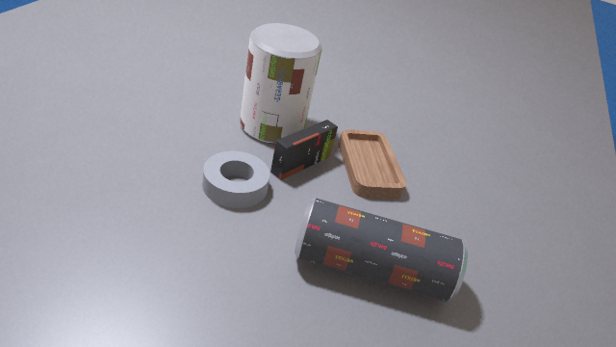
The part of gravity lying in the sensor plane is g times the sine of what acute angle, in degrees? 53°
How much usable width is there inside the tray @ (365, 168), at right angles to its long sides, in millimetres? 40 mm
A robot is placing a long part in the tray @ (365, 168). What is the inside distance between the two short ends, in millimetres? 85 mm
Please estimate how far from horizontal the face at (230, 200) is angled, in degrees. 90°
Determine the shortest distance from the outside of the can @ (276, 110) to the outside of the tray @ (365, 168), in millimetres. 41 mm
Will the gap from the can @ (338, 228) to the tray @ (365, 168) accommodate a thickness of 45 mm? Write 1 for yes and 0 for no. 1
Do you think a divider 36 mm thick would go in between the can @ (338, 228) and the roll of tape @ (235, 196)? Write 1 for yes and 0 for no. 1
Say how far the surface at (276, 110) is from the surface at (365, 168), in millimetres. 111 mm
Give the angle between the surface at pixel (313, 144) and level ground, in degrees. 90°
